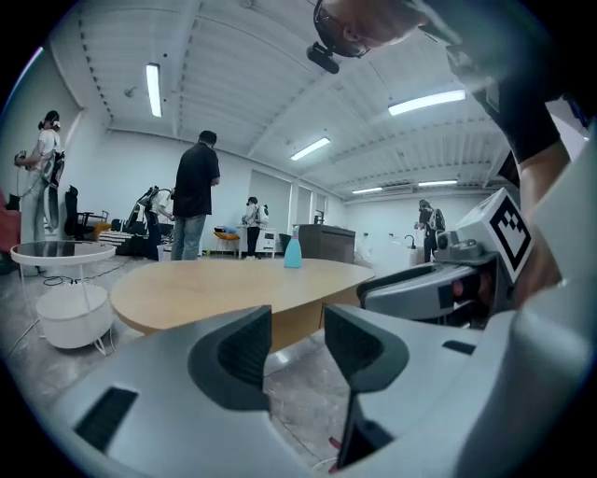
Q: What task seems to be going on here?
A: Possibly recording demonstrations with hand-held grippers
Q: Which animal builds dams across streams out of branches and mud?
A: The beaver
Q: Say how much deeper pixel x=382, y=138 sits than the table at x=224, y=288. Answer in a sentence.
A: From the viewpoint, pixel x=382, y=138 is farther than the table at x=224, y=288 by approximately 2.10 m.
Q: camera to pixel x=274, y=288 distance pls
Answer in a sentence.
A: Pixel x=274, y=288 appears at a camera distance of 0.34 m.
Q: Which has the lower depth value, pixel x=182, y=198 or pixel x=406, y=163? Answer in a sentence.
A: Of the two, pixel x=182, y=198 and pixel x=406, y=163, the one nearest the camera is pixel x=182, y=198.
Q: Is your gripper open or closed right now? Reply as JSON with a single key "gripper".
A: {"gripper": "open"}
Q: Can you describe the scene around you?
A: I'm in a large white room with bright strip lights on the ceiling and several people standing around, some wearing gear on their heads or backs. In front of me is a light wooden table with a blue bottle on it, and a small round white side table stands to the left. Someone wearing glasses is leaning in close on the right, near another gripper with a black-and-white marker.
